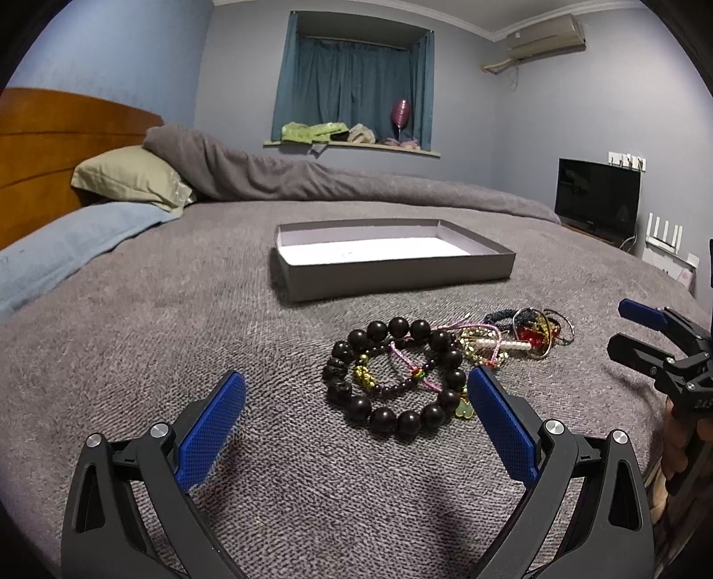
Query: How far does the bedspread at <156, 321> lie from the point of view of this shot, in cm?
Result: approximately 19.2 cm
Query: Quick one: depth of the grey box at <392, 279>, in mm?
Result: approximately 272 mm
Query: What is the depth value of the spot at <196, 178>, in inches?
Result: approximately 32.8 in
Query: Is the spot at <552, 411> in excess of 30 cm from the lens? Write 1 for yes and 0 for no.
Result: 0
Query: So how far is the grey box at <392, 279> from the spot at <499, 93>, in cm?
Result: approximately 316.3 cm
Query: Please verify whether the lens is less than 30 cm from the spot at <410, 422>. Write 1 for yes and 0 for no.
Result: 1
